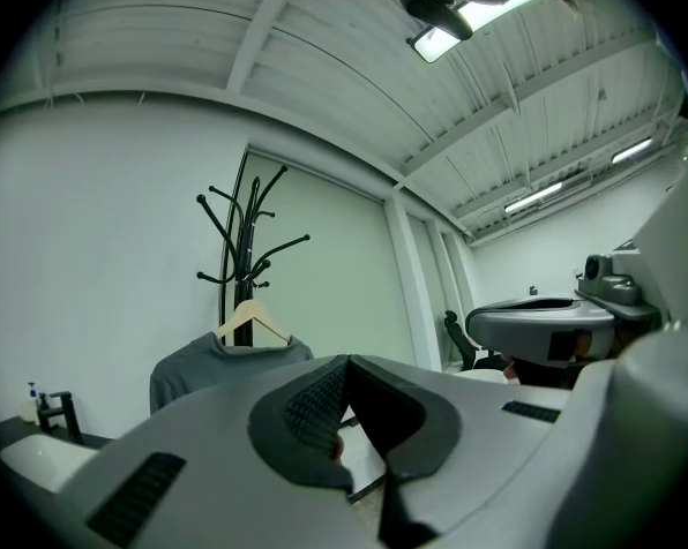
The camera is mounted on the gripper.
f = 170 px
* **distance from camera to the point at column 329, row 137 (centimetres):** 127.4
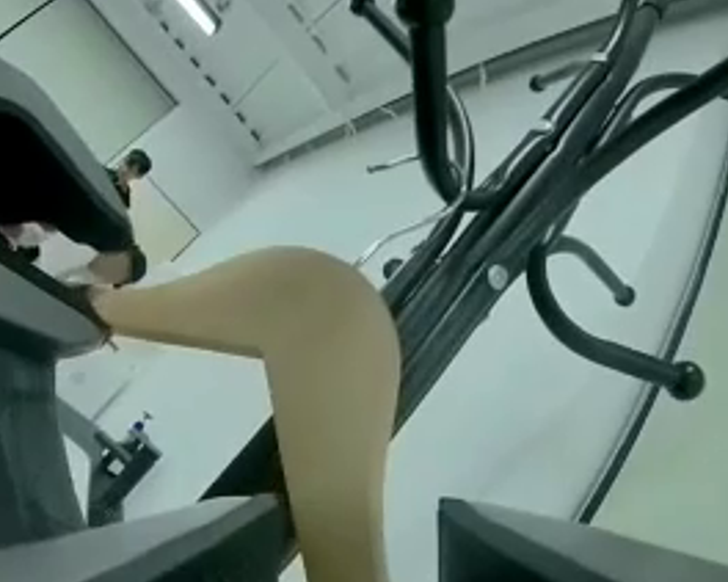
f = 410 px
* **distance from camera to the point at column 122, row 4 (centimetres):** 309.0
